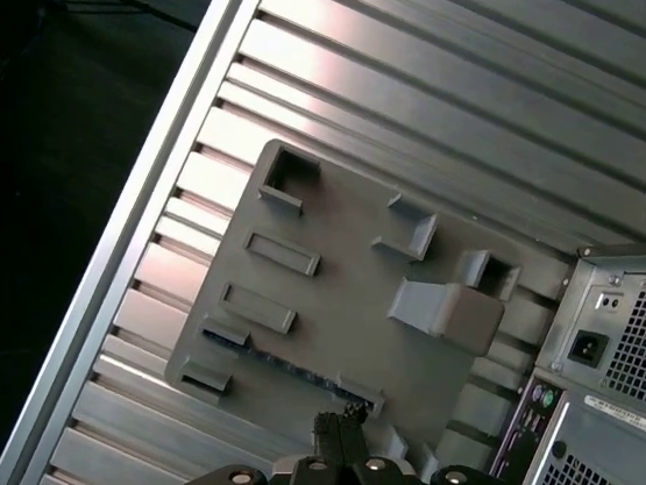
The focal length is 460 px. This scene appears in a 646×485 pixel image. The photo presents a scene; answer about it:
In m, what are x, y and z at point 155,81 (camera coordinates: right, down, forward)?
(-0.428, -0.410, 1.167)

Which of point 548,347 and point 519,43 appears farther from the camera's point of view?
point 519,43

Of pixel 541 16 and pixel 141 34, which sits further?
pixel 141 34

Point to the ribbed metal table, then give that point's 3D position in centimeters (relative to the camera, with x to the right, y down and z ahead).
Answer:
[426,81], at (8.4, -13.0, 37.8)

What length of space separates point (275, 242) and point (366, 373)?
0.123 meters

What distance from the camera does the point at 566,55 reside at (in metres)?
0.384

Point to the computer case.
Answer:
(624, 349)

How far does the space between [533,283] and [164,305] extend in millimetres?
293

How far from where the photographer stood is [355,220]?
361mm

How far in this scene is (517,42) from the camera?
38.3 cm

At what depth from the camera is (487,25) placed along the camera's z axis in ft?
1.256

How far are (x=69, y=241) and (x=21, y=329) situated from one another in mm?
252

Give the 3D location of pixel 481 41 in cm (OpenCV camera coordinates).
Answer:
(12.9, -16.4, 38.2)

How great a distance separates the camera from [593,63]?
385 millimetres

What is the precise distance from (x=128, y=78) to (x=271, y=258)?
103.3cm

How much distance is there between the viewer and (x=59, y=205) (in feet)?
3.745

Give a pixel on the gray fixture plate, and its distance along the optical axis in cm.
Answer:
(345, 258), 35.9 cm

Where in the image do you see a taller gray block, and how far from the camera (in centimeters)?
[446, 314], 22.3 centimeters

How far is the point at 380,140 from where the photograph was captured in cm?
37.3

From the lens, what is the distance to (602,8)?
38.8cm

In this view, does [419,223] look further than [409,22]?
No
